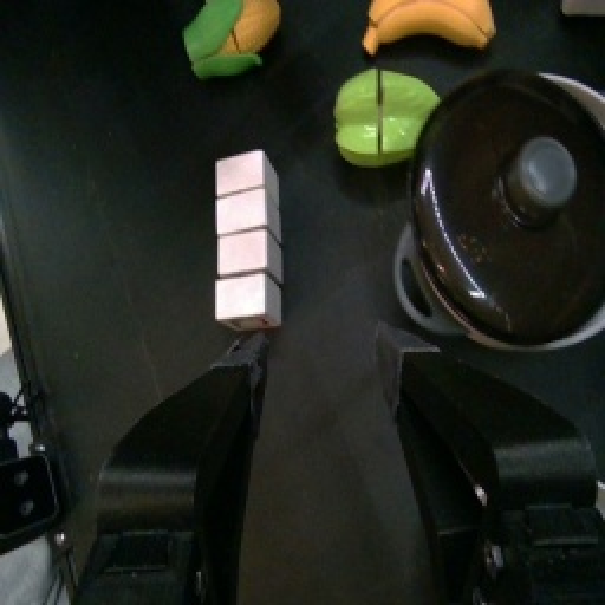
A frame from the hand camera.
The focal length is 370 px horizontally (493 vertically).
depth from camera for the spot at (128,72)
Roughly is fine. I'd estimate 0.36 metres.
depth from camera for the spot at (329,235)
Roughly is fine. I'd estimate 0.27 metres.
depth from camera for the spot at (180,178)
Roughly is fine. I'd estimate 0.32 metres.
depth from camera for the spot at (159,457)
Roughly is fine. I'd estimate 0.07 metres.
depth from camera for the spot at (277,86)
Roughly is fine. I'd estimate 0.31 metres.
